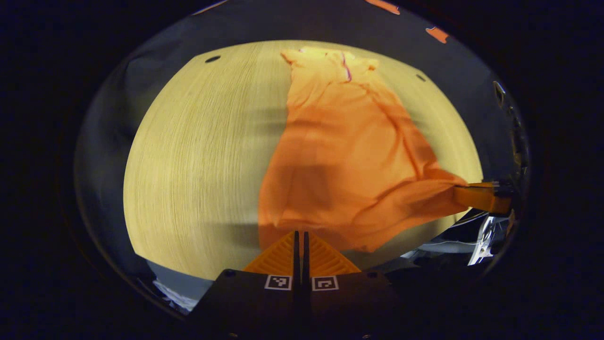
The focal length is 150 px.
Q1. Depth reading at the spot at 271,108?
A1. approx. 24.2cm

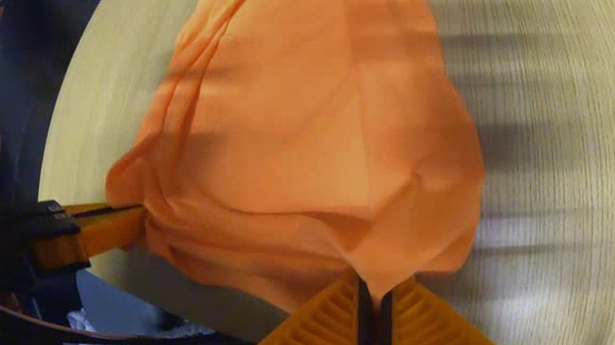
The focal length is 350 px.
Q2. Depth reading at the spot at 153,237?
A2. approx. 25.5cm

